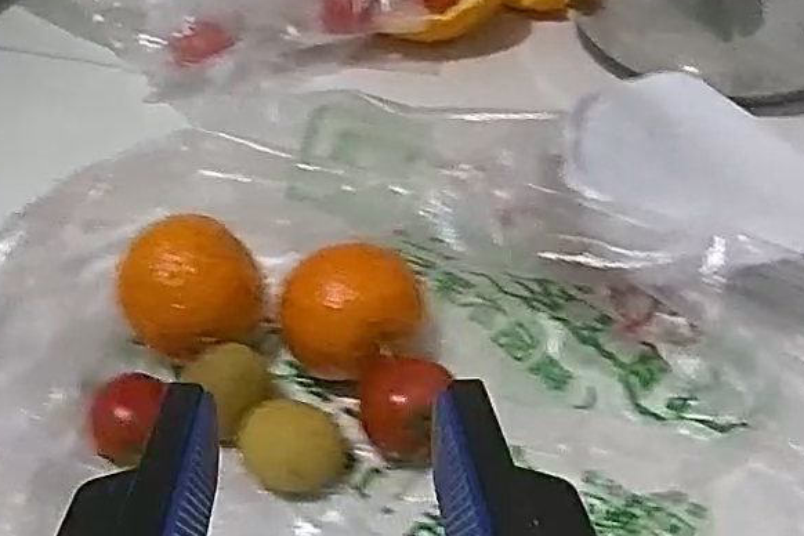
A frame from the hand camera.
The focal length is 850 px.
Width-wise, the small fruit at pixel (293, 446) comes in at 25 millimetres.
